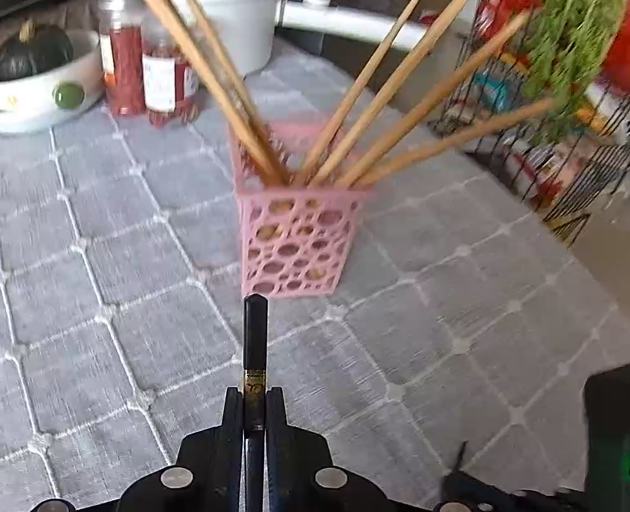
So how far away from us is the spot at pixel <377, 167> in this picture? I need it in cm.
approx. 20.6 cm
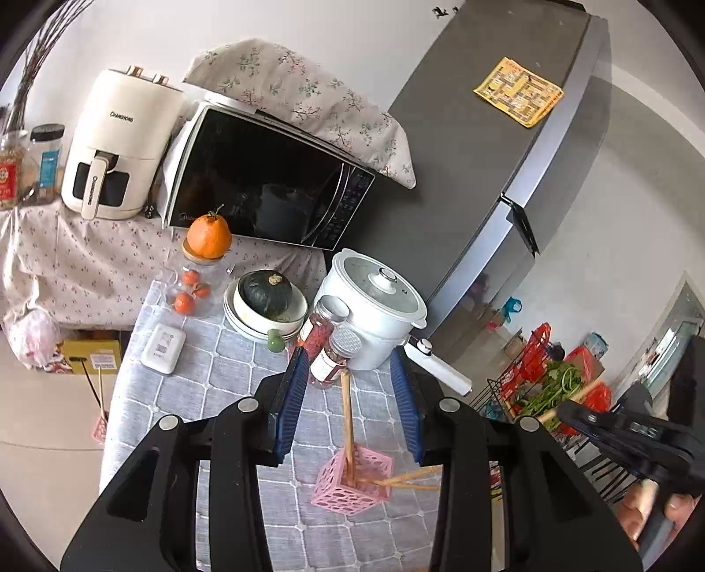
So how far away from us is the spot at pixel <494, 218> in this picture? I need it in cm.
approx. 61.4 cm
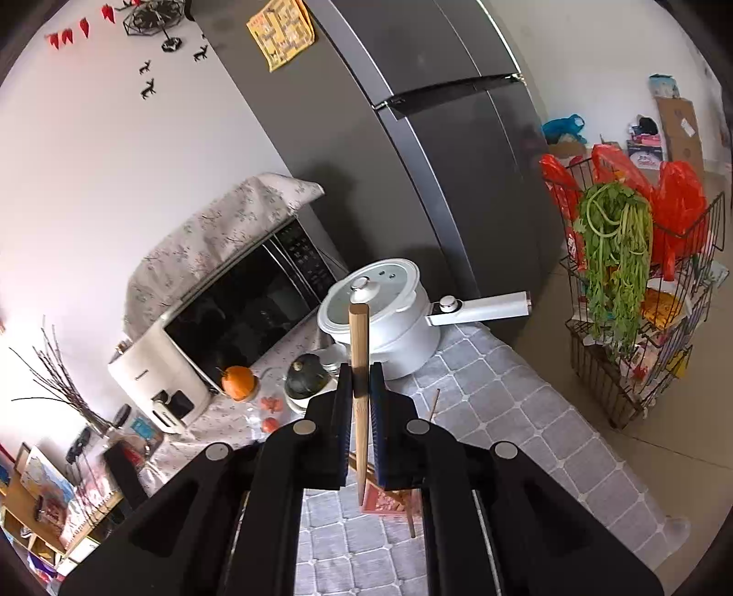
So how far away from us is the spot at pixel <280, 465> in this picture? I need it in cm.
approx. 6.5 cm
